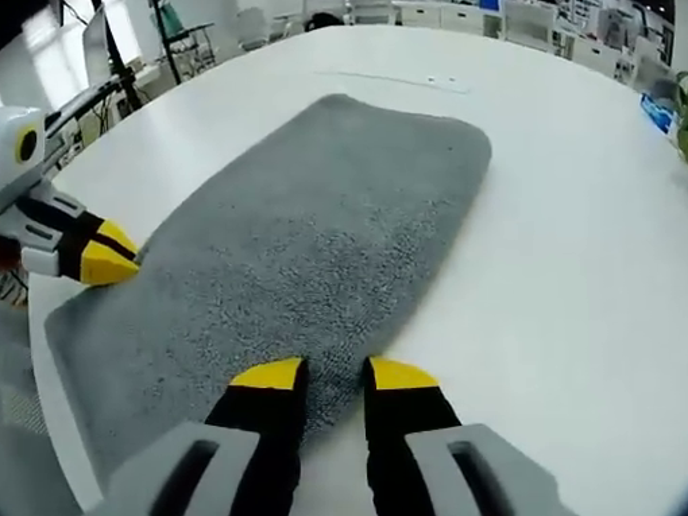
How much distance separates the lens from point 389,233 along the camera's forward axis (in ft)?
0.51

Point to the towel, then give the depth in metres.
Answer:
[312, 216], 0.172 metres

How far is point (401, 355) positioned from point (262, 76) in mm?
566

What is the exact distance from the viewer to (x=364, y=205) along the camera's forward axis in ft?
0.57

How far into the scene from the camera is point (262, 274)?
15.0 cm

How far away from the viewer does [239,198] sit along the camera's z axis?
19.5 cm

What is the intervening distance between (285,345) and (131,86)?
1.05m

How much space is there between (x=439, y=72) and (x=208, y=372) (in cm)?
48.9

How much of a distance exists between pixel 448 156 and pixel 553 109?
0.872 feet

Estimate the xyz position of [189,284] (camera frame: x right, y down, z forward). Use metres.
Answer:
(-0.091, 0.018, 0.152)

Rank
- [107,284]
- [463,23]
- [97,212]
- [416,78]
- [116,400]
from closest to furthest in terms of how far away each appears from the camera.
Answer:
[116,400], [107,284], [97,212], [416,78], [463,23]

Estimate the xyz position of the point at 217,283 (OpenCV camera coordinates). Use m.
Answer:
(-0.071, 0.015, 0.150)

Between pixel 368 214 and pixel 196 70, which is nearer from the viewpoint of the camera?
pixel 368 214

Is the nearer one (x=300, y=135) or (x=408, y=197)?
(x=408, y=197)

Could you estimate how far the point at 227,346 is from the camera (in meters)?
0.13

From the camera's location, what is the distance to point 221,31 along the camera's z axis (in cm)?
333.0

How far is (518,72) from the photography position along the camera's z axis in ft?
1.24

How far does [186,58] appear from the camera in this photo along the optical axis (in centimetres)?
162.6
